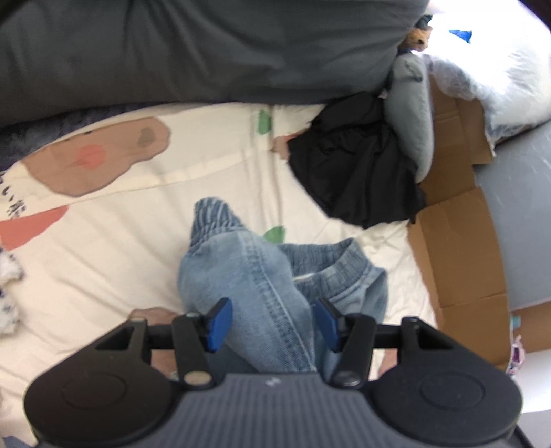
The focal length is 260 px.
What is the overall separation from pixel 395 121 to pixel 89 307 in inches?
21.42

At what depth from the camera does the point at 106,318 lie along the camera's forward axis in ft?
0.74

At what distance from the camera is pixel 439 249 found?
2.052 ft

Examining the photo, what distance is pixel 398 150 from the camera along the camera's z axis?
0.42 m

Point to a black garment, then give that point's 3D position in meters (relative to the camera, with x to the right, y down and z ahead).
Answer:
[354, 165], at (0.136, -0.134, 0.397)

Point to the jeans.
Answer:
(240, 269)

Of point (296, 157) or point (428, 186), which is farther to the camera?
point (428, 186)

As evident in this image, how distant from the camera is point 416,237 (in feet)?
2.05

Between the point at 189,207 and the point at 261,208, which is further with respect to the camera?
the point at 261,208

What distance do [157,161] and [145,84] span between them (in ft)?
0.36

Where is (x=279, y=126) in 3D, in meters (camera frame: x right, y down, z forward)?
(0.012, -0.199, 0.395)

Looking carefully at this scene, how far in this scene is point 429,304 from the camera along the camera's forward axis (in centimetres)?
55.8

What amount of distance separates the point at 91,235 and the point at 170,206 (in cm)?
10.2

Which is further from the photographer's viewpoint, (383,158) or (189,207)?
(383,158)

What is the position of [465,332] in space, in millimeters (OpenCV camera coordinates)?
(556, 245, 560)

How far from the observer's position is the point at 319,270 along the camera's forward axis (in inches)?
13.38

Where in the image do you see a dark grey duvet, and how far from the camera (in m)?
(193, 48), 0.236 m

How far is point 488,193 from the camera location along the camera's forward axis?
0.49 meters

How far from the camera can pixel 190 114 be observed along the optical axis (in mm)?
325

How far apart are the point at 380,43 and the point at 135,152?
16.37 inches

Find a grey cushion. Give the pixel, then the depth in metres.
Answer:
(409, 114), 0.370 metres
